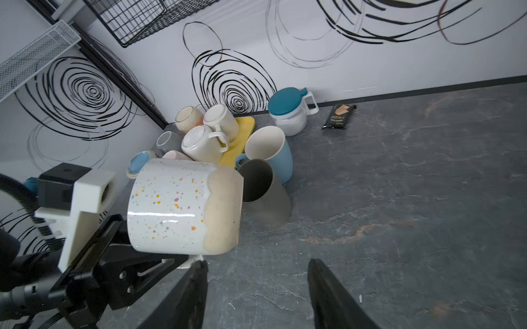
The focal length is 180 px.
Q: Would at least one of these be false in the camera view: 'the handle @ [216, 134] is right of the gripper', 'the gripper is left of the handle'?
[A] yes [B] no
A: A
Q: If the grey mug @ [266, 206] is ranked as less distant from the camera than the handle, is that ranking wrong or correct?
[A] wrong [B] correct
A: B
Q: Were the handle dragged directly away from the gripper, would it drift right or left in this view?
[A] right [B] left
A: B
